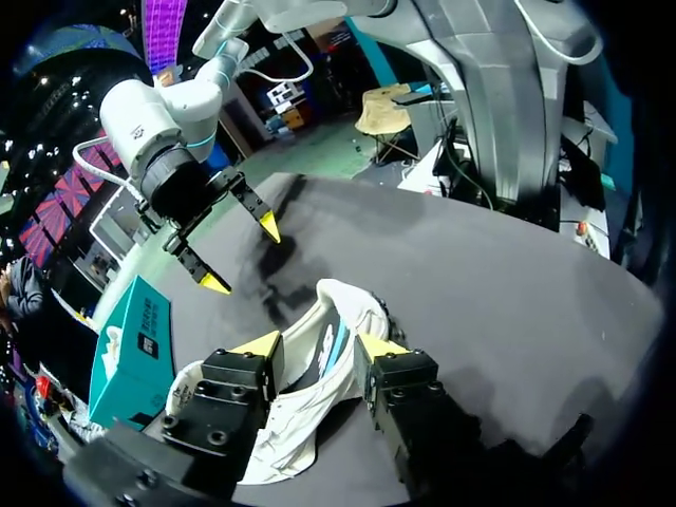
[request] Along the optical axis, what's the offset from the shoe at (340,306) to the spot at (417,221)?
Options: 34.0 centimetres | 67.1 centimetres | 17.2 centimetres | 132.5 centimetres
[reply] 17.2 centimetres
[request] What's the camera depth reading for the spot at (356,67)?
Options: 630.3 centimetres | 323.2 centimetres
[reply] 323.2 centimetres
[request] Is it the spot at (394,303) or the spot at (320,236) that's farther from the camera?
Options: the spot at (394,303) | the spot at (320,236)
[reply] the spot at (320,236)
